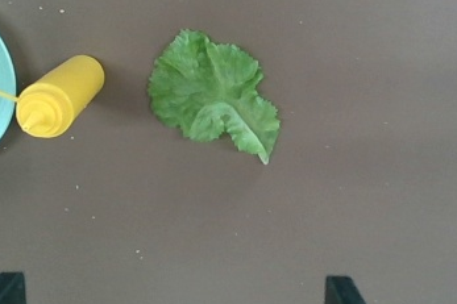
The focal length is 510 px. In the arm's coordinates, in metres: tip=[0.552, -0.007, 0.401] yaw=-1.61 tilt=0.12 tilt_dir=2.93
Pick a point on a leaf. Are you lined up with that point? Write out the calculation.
Leaf: pixel (215, 94)
Going straight down, the gripper lands at: (207, 72)
Gap right in the picture ~ 0.008 m
Gap up in the picture ~ -0.023 m
Picture right, in the arm's axes = (cos(yaw), sin(yaw)) = (cos(-1.61), sin(-1.61)) = (-0.039, -0.999)
Picture up, in the arm's axes = (-sin(yaw), cos(yaw)) = (0.999, -0.039)
Move = gap right * picture right + gap up * picture up = 0.008 * (-0.039, -0.999) + (-0.023) * (0.999, -0.039) = (-0.023, -0.007) m
New position = tip + move = (0.552, -0.007) + (-0.023, -0.007) = (0.529, -0.014) m
Length of the move = sqrt((-0.023)**2 + (-0.007)**2) = 0.024 m
Lined up (within 0.02 m)? 0.024 >= 0.02, so no
